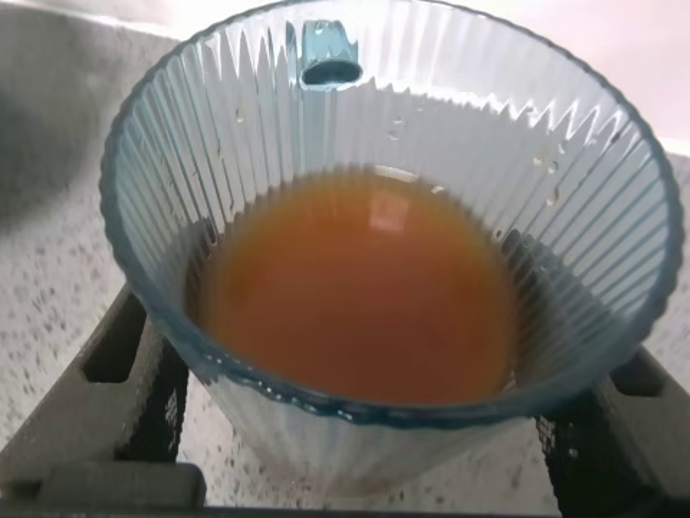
Is pixel [19, 242] at a shallower depth than pixel [408, 489]?
Answer: no
Distance from camera to pixel [121, 55]: does it exceed 20 cm?
Answer: yes
Please estimate how far pixel [121, 55] lies from pixel [102, 89].
Answer: ~3.5 cm
For this photo, is pixel [242, 458] or pixel [102, 89] closer to the camera?
Answer: pixel [242, 458]
